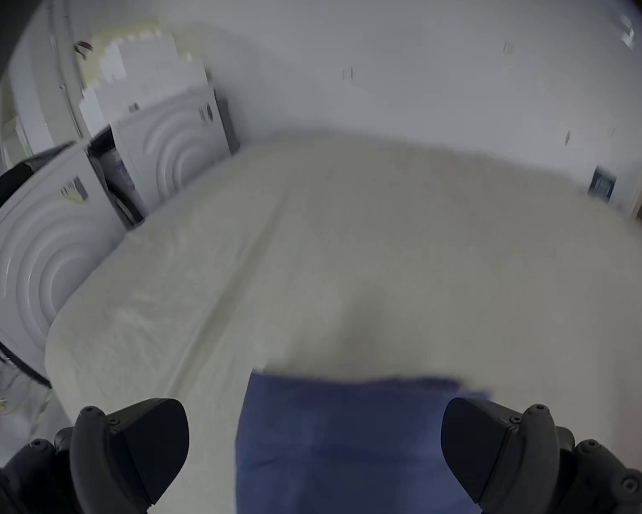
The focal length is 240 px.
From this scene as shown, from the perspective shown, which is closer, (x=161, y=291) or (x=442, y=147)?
(x=161, y=291)

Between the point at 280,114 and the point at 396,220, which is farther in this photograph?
the point at 280,114

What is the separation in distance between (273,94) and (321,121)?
26.9cm

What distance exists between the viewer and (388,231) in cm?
46.2

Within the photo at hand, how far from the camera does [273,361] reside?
0.283 meters

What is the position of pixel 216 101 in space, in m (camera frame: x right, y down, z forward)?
(-0.550, -0.863, 1.045)

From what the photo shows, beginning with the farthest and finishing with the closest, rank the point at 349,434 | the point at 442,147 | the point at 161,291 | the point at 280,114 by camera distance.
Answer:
the point at 280,114 > the point at 442,147 > the point at 161,291 > the point at 349,434

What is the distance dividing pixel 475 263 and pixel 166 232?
2.334 feet

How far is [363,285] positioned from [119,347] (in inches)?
17.22

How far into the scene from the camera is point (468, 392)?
0.744 ft

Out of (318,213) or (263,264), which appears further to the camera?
(318,213)

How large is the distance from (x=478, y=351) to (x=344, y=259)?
26.1 cm

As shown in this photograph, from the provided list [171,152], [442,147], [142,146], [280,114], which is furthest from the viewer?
[280,114]

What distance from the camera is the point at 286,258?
424mm

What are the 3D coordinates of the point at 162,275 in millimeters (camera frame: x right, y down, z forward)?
(-325, 30, 418)

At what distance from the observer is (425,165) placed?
750mm

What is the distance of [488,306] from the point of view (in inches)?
12.39

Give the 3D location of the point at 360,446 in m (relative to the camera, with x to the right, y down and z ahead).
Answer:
(0.039, 0.178, 0.176)

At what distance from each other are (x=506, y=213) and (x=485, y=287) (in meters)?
0.327

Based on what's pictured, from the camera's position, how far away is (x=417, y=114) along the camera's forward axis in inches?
32.69

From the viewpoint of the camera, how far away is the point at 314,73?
84.6 centimetres

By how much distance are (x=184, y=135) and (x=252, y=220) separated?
2.157 feet

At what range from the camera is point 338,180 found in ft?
2.147
